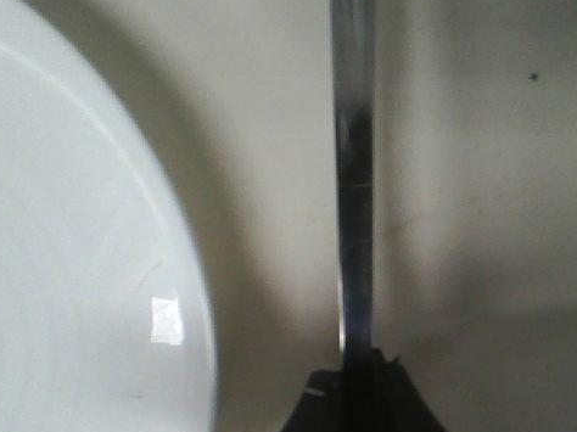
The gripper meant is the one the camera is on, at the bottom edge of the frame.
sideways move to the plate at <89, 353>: left 6.4 centimeters
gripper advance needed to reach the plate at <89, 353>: 2.5 centimeters
